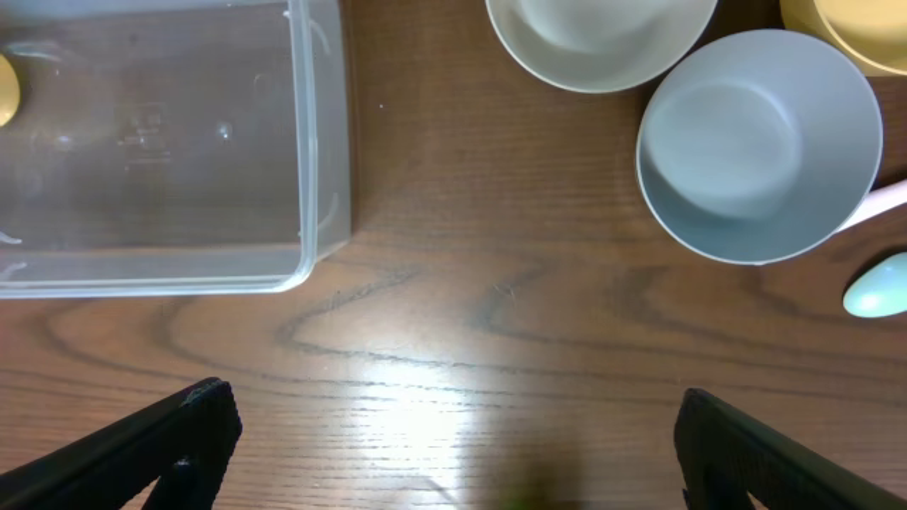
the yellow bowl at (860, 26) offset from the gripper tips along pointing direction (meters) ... 0.22
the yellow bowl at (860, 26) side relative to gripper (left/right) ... right
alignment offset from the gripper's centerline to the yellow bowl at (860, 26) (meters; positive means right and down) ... 0.24, -0.08
